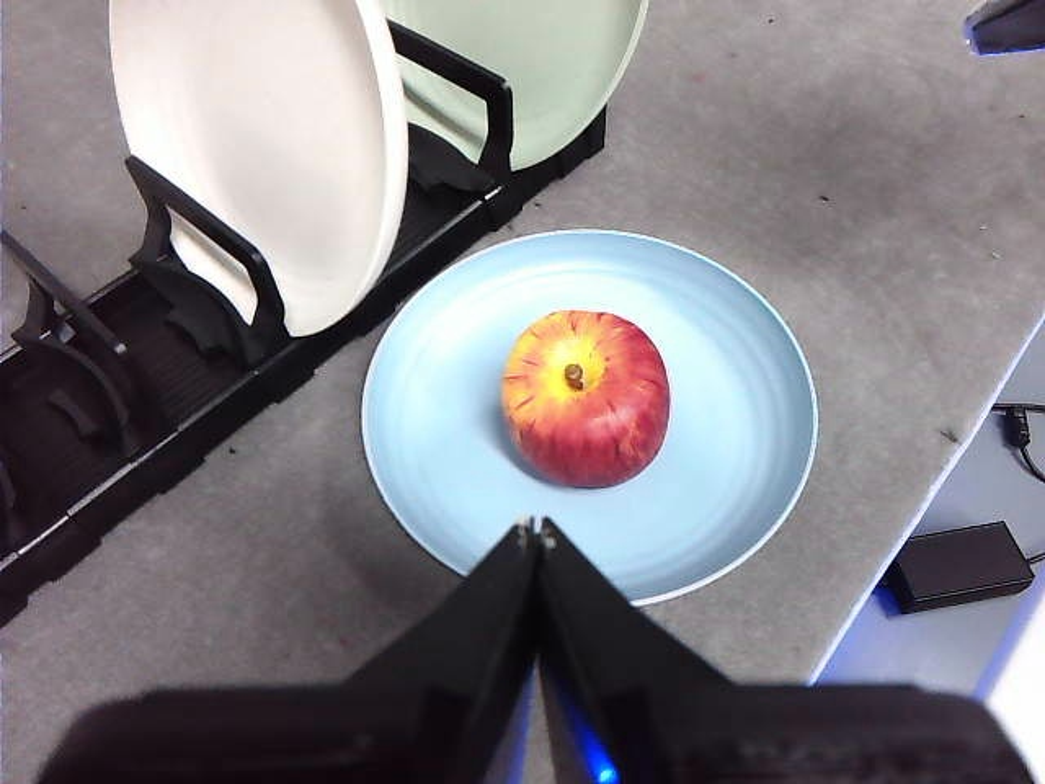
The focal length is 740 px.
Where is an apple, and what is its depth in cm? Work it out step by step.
Position in the image: (585, 399)
Edges: (585, 311), (585, 485)
Apparent size = 485 - 311 = 174 px
Real size ~ 7.1 cm
Depth = focal length * real size / apparent size = 740 * 7.1 / 174 = 30.2 cm
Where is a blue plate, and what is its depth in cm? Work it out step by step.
Position in the image: (665, 531)
Edges: (369, 372), (813, 450)
Apparent size = sqrt((813 - 369)**2 + (450 - 372)**2) = 451 px
Real size ~ 20.0 cm
Depth = focal length * real size / apparent size = 740 * 20.0 / 451 = 32.8 cm
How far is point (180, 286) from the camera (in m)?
0.38
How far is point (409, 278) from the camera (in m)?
0.40
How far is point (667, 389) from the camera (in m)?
0.30
